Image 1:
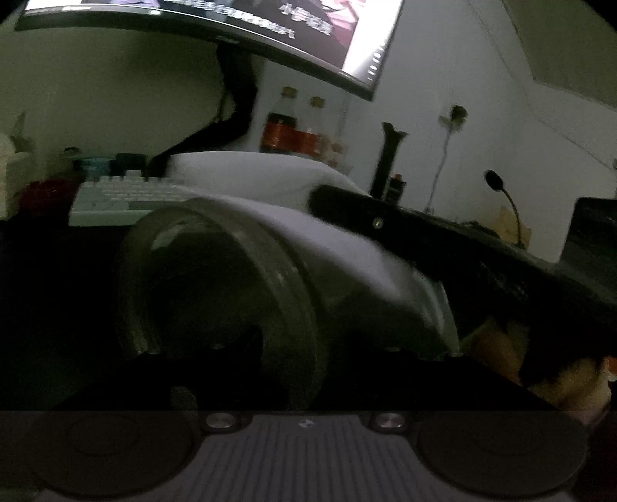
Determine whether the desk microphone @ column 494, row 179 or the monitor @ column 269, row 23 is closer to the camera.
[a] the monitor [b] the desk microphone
[a] the monitor
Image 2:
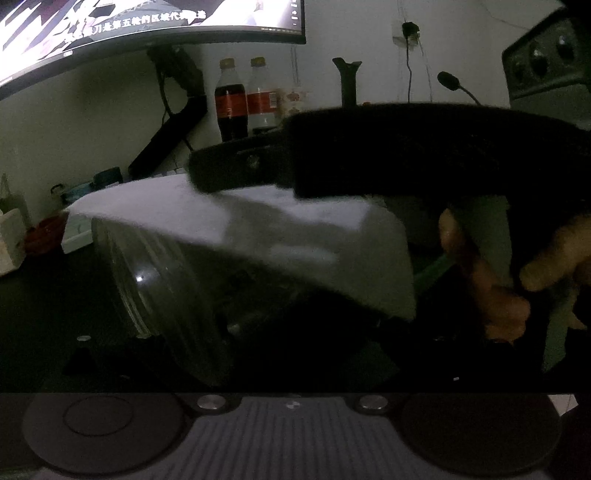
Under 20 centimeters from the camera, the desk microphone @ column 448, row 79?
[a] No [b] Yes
[a] No
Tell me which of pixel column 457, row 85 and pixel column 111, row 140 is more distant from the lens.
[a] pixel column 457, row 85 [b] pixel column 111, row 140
[b] pixel column 111, row 140
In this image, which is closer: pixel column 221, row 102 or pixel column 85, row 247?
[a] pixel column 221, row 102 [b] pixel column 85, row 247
[b] pixel column 85, row 247
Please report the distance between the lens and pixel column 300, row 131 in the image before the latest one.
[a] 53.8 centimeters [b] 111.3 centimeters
[a] 53.8 centimeters
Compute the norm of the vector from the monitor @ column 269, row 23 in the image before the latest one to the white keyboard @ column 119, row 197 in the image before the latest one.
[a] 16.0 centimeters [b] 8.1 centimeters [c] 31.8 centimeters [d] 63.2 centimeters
[c] 31.8 centimeters
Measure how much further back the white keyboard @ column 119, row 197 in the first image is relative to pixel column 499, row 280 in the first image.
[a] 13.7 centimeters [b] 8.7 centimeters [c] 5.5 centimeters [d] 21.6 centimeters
[d] 21.6 centimeters
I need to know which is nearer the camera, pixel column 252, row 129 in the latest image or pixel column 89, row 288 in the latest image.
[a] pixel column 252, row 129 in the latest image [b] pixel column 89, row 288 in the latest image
[b] pixel column 89, row 288 in the latest image
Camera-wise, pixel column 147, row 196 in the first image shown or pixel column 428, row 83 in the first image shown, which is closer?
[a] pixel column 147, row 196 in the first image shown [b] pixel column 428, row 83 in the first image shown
[a] pixel column 147, row 196 in the first image shown
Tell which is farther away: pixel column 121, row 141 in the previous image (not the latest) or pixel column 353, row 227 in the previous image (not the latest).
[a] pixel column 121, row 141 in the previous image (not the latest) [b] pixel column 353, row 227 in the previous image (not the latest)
[a] pixel column 121, row 141 in the previous image (not the latest)
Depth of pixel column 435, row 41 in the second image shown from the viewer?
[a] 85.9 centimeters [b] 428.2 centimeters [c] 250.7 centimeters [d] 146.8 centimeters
[a] 85.9 centimeters
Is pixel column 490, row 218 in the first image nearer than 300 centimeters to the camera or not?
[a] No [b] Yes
[b] Yes
